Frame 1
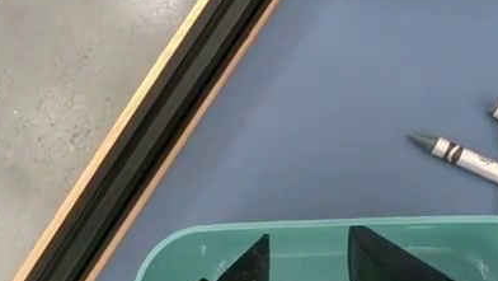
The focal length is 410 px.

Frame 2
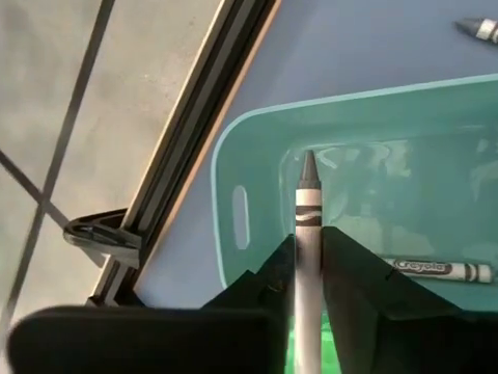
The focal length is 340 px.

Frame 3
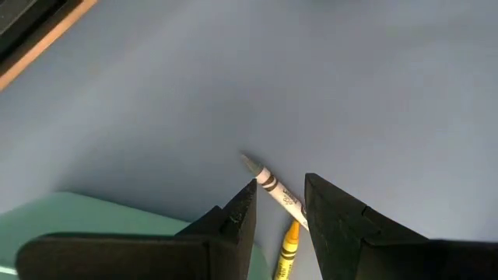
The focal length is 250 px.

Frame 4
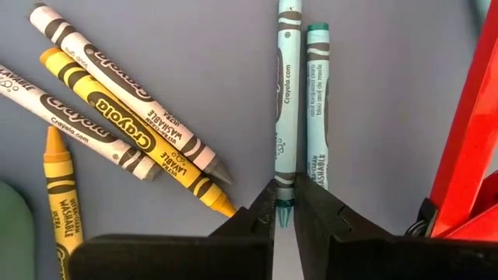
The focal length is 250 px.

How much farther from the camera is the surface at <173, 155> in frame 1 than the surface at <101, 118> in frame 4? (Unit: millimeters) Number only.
126

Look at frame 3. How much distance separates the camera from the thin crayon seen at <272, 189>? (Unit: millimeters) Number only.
134

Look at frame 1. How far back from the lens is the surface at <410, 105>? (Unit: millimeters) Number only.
197

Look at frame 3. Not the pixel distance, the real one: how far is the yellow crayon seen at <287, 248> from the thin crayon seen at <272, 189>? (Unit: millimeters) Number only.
40

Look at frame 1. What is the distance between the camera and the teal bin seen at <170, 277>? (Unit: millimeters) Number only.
165

